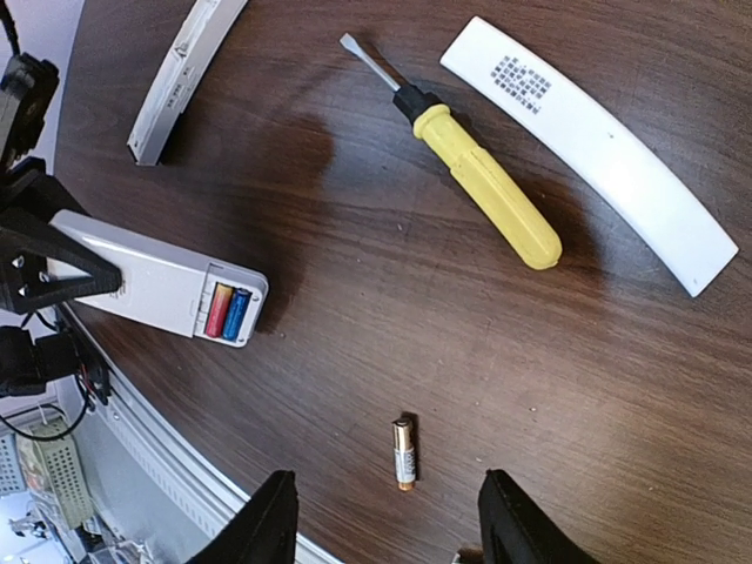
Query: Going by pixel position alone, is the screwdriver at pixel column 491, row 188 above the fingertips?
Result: Yep.
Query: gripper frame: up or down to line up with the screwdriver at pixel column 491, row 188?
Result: Up.
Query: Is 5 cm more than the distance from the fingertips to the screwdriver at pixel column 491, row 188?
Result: Nope.
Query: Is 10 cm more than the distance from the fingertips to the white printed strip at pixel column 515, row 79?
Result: Nope.
